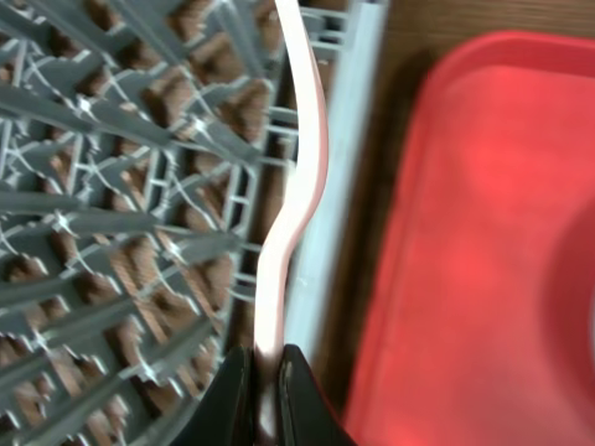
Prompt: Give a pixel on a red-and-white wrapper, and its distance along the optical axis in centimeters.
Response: This photo doesn't show any red-and-white wrapper.

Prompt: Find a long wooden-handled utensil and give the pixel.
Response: I'd need a view that shows the long wooden-handled utensil, and this one doesn't.

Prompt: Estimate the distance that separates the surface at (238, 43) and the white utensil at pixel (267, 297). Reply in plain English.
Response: The straight-line distance between the surface at (238, 43) and the white utensil at pixel (267, 297) is 15.5 cm.

